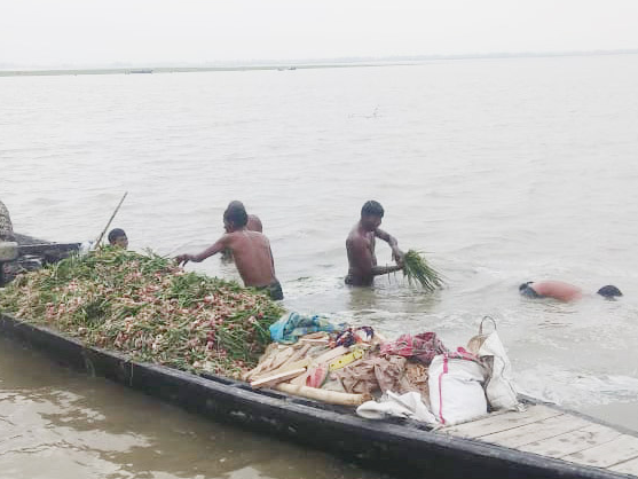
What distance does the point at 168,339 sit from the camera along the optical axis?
5241 millimetres

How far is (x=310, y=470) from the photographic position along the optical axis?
447cm

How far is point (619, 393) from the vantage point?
5.65 metres

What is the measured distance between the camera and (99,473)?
465cm

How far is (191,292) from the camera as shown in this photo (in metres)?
5.74

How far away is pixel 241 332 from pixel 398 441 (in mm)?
1745

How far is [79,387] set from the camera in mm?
5859

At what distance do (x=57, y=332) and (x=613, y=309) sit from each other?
5301 mm

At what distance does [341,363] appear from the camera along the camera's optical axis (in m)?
4.62

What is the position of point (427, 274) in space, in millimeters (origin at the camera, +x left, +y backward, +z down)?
(-1208, -8525, 390)

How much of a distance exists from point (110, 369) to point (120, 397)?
0.86 ft

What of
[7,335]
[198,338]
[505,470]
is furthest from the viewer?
[7,335]

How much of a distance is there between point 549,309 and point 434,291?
138cm

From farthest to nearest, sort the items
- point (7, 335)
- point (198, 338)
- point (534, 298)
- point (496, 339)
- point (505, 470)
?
1. point (534, 298)
2. point (7, 335)
3. point (198, 338)
4. point (496, 339)
5. point (505, 470)

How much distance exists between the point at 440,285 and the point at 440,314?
913 mm

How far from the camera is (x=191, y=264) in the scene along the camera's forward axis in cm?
1014

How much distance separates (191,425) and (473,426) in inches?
82.4

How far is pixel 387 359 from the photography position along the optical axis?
14.9 ft

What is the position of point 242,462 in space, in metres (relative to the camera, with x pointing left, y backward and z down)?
(0.46, -4.65, 1.34)

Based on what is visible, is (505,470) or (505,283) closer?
(505,470)

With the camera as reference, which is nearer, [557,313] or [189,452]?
[189,452]

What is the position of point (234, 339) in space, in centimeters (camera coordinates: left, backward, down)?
(57, -524, 68)

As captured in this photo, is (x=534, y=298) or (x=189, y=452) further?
(x=534, y=298)
